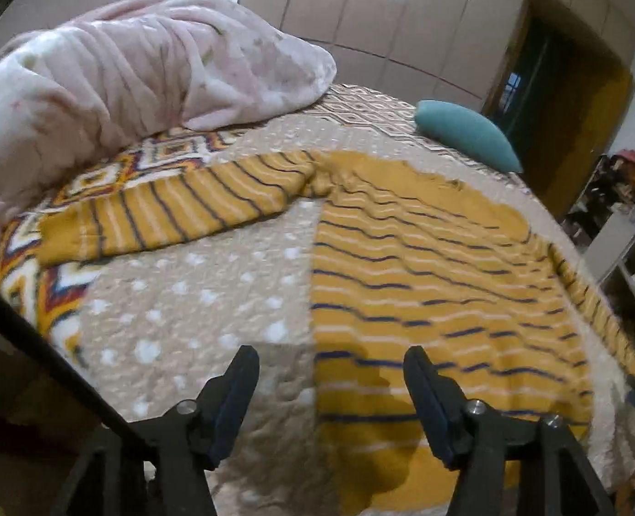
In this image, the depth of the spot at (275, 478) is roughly 5.3 in.
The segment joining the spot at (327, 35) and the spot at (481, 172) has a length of 73.3 in.
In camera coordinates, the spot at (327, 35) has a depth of 68.2 in.
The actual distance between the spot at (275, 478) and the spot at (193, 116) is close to 23.3 in.
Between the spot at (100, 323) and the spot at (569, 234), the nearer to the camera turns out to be the spot at (100, 323).
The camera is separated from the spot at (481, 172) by 28.9 in.
